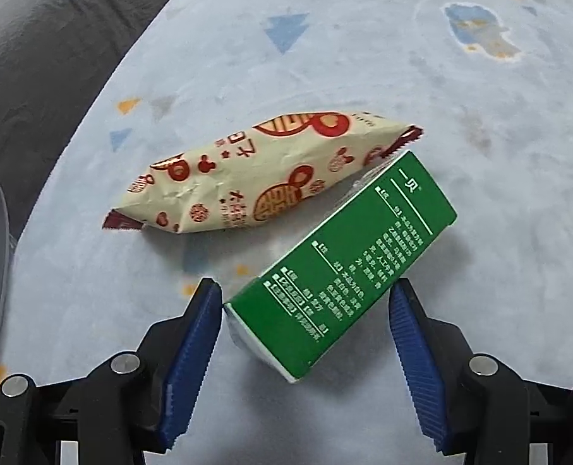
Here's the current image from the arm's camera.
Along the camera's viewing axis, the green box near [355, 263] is 113 millimetres out.
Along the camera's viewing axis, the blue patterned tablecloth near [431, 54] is 219 millimetres out.
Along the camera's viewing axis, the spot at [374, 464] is 111 millimetres out.
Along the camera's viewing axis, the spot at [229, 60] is 234 millimetres out.
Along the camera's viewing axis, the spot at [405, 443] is 113 millimetres out.
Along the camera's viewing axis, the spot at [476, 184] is 164 millimetres out.
